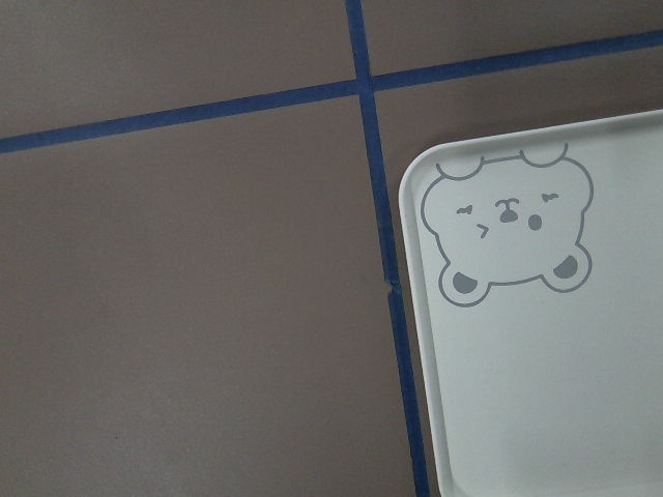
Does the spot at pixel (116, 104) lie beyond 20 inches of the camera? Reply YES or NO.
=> NO
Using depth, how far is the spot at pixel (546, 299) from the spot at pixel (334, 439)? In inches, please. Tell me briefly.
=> Just about 6.9 inches.
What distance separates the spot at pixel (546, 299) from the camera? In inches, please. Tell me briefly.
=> It's 12.8 inches away.
